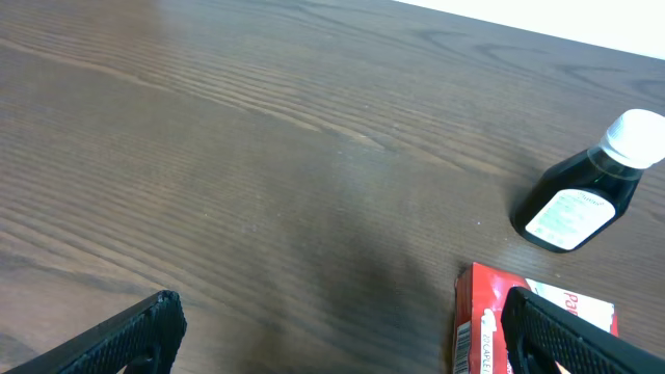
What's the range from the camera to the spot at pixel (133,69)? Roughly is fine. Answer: approx. 0.36 m
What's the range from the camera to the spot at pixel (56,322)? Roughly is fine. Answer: approx. 0.20 m
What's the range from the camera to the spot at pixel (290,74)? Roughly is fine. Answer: approx. 0.38 m
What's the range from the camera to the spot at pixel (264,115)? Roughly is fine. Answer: approx. 0.33 m
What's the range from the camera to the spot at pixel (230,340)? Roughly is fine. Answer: approx. 0.20 m
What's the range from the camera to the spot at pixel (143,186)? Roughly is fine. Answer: approx. 0.26 m
